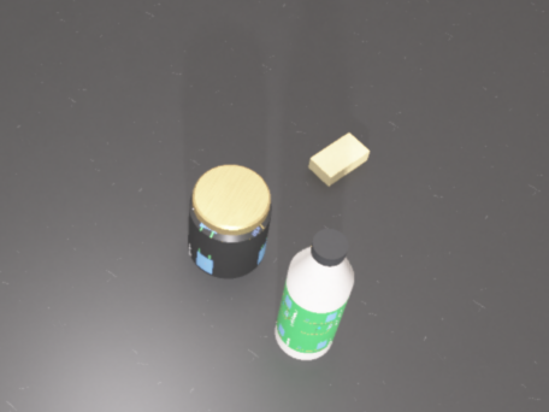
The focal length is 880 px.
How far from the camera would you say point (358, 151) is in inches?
39.28

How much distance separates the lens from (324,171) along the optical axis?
978 mm

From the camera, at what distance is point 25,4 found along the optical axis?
1102mm

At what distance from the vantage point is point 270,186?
0.982 meters

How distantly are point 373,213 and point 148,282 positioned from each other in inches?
10.18

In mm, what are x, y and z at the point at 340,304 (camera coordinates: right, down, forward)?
(57, 86, 784)

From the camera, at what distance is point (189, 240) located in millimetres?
897

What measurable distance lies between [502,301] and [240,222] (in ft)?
0.963

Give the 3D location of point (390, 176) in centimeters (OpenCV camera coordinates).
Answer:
(12.9, -3.3, 100.5)

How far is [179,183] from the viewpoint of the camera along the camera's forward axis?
972mm

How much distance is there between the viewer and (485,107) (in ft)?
3.524

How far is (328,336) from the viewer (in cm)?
83.9

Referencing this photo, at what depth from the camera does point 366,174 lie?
3.294ft

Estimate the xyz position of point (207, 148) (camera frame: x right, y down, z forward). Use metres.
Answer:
(-0.076, -0.066, 1.002)

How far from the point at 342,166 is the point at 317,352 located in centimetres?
22.5
